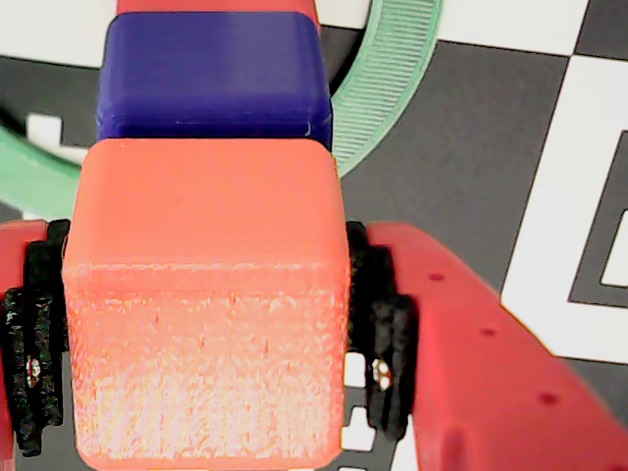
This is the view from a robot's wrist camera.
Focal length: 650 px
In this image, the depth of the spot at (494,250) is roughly 18 centimetres.
